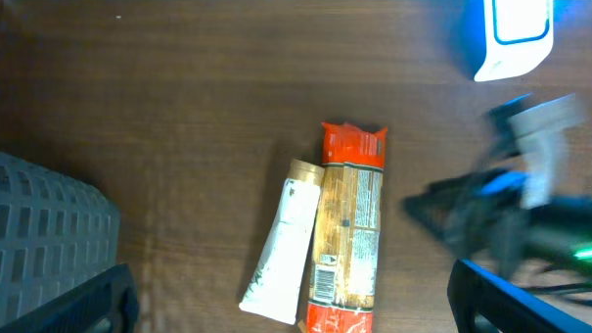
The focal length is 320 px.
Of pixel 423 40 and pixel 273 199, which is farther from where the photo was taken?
pixel 423 40

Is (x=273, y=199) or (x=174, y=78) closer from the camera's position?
(x=273, y=199)

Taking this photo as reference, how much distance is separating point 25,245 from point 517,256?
405mm

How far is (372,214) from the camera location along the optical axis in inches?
16.42

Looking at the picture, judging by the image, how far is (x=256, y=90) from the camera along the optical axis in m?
0.491

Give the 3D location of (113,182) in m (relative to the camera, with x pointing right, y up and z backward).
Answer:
(-0.272, -0.024, -0.471)

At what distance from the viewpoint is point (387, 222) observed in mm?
447

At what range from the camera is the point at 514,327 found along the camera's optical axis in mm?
64

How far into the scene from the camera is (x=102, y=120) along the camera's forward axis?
1.608 ft

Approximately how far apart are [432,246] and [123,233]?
438mm

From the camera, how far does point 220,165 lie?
1.544 ft

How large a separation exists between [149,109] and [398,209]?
40.5 cm

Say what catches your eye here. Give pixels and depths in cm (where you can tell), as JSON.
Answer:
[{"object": "packet", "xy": [347, 236], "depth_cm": 40.9}, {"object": "grey mesh basket", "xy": [39, 236]}]

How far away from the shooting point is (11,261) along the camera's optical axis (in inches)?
10.20

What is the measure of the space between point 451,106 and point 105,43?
1.835 feet

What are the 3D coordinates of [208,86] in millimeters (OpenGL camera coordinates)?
(-136, 125, -495)

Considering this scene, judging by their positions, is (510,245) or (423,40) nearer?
(510,245)

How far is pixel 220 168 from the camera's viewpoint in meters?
0.470
